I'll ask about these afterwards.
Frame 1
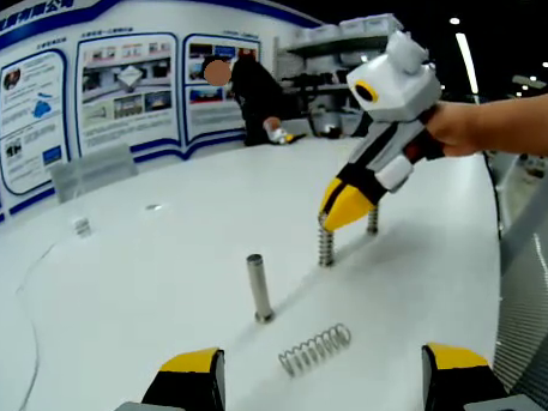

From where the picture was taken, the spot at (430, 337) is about 14.6 cm away.
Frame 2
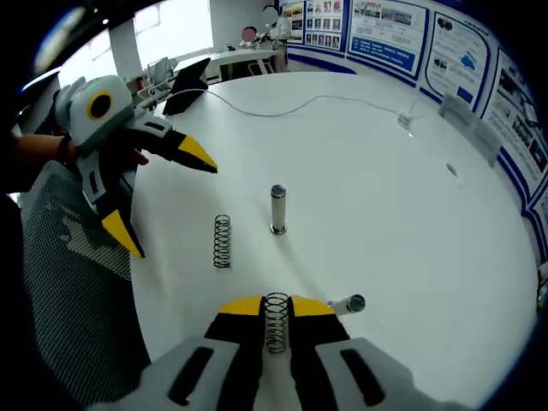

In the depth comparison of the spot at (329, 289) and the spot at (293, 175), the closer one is the spot at (329, 289).
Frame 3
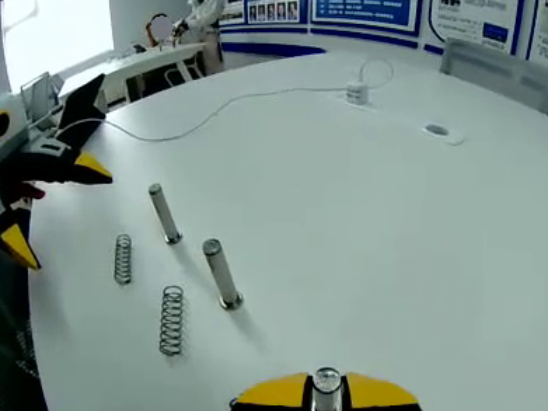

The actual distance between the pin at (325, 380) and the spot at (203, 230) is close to 19.1 cm.
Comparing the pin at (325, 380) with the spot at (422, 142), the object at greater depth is the spot at (422, 142).
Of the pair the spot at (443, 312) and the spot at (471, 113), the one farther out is the spot at (471, 113).
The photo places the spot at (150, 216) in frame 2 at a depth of 19.3 cm.
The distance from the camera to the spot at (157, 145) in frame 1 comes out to 209.9 cm.
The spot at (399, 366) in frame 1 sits 12.9 cm from the camera.
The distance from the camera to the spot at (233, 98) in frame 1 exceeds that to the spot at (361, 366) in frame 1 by 237.7 cm.
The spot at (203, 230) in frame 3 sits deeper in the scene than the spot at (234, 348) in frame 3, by 9.6 cm.
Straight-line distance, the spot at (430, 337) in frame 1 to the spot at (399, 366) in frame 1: 4.0 cm.
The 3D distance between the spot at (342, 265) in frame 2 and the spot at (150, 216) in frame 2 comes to 23.2 cm.
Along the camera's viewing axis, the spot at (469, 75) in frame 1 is 281.5 cm out.
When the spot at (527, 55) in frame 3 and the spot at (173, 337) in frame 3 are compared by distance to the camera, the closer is the spot at (173, 337) in frame 3.
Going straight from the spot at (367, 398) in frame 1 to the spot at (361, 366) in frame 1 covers 2.6 cm.
